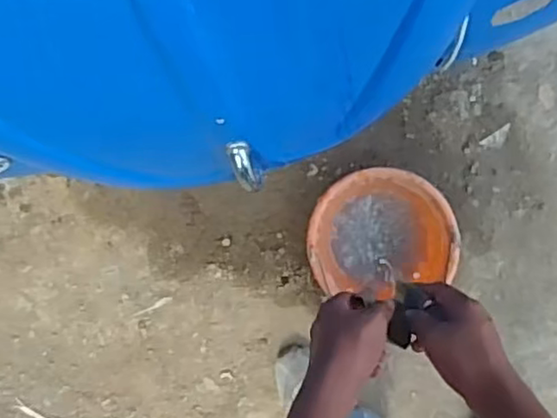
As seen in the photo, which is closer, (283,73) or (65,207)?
(283,73)

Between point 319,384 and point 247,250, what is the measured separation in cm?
74.4

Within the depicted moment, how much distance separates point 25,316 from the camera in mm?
1274

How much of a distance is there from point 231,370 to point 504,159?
2.091 ft

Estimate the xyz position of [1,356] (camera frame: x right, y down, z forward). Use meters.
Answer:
(-0.546, 0.290, 1.287)

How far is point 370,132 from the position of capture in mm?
1210

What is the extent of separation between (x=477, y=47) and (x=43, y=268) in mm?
881

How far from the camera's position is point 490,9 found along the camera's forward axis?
2.603ft

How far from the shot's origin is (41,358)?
127.3cm

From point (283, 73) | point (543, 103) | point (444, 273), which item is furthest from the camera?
point (543, 103)

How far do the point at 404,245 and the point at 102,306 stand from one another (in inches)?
23.04

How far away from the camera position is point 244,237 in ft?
4.054

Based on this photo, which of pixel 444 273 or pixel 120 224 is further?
pixel 120 224

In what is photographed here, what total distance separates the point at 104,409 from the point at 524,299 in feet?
2.698

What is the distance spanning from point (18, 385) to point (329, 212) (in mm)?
708

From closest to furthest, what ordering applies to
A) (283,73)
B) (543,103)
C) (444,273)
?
(283,73), (444,273), (543,103)

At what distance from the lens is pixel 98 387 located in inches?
50.34

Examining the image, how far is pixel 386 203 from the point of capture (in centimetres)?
116.6

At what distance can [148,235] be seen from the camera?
4.109 feet

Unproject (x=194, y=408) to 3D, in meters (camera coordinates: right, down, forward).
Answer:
(-0.160, 0.380, 1.257)

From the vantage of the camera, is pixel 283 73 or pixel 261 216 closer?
pixel 283 73

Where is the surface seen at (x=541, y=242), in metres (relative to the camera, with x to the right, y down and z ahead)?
(0.474, 0.060, 1.201)

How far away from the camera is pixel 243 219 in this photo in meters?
1.229
